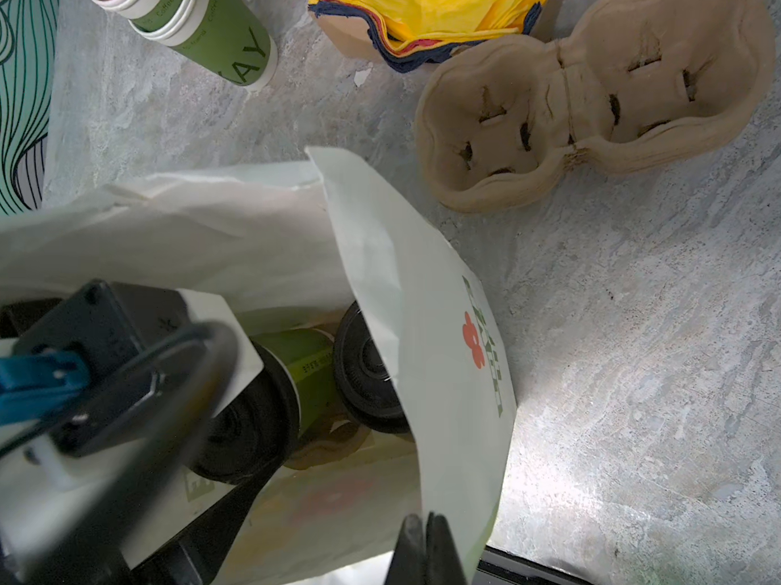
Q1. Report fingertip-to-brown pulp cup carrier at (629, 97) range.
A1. 31.4 centimeters

